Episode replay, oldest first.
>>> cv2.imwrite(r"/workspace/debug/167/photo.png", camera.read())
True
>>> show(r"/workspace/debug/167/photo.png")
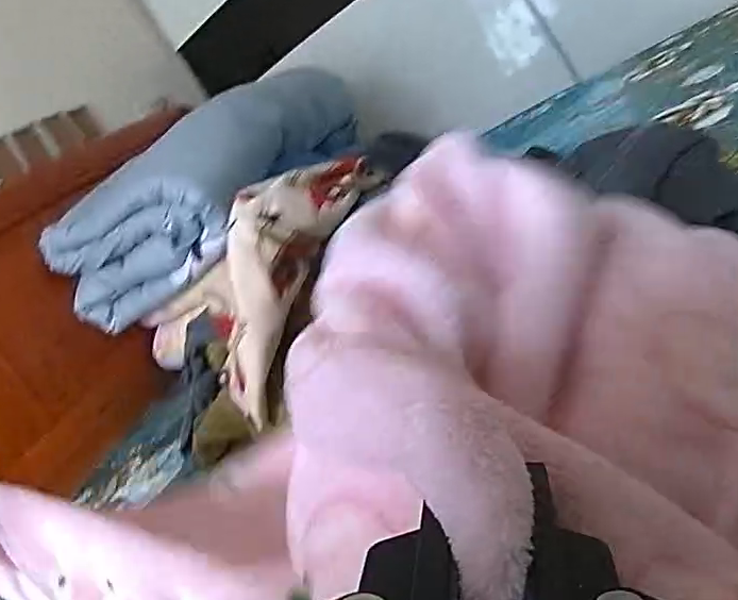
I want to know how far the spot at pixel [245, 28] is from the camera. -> 6.7 feet
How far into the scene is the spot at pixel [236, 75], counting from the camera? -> 7.0 feet
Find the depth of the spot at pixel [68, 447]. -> 3.8 feet
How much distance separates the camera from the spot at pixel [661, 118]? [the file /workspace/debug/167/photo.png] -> 2.4 feet
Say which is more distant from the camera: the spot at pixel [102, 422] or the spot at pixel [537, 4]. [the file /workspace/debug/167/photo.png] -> the spot at pixel [537, 4]
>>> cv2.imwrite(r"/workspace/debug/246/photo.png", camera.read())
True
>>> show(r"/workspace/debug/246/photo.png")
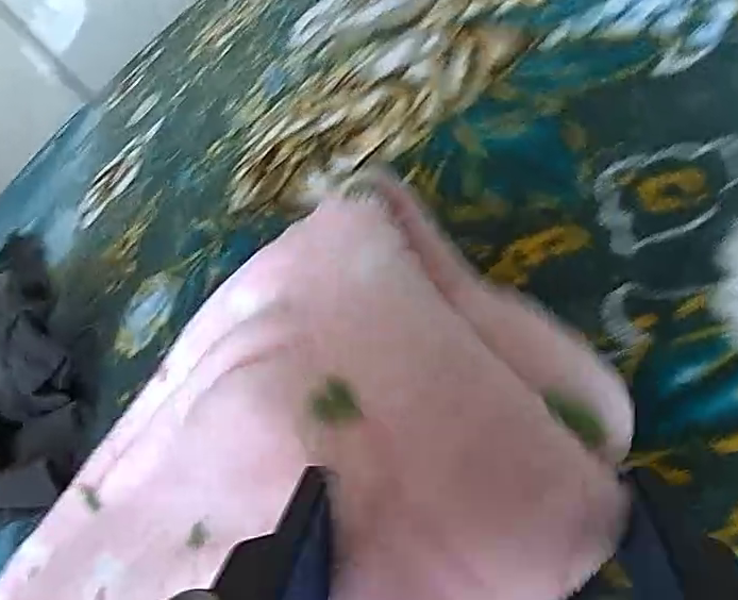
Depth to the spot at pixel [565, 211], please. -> 0.7 feet
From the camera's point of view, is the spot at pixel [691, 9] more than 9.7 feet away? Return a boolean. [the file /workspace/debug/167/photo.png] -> false
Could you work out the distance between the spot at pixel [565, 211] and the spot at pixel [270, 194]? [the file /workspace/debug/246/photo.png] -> 0.7 feet
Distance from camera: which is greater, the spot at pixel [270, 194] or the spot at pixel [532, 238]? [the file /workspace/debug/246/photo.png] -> the spot at pixel [270, 194]
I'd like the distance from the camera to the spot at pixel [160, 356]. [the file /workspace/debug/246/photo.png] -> 1.2 feet
